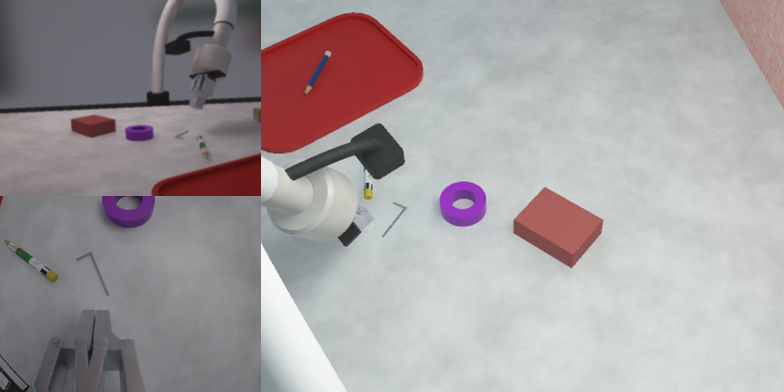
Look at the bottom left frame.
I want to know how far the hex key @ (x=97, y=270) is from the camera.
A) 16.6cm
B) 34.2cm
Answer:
A) 16.6cm
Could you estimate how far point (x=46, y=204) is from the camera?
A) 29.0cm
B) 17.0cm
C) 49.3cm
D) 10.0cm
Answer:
B) 17.0cm
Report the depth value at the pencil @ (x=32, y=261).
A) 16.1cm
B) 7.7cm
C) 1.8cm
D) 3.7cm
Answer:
A) 16.1cm
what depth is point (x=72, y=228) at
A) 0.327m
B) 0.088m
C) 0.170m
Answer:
C) 0.170m
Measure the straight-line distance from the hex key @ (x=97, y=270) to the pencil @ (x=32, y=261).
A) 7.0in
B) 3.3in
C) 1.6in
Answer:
B) 3.3in
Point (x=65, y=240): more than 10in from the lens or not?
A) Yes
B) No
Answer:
B) No
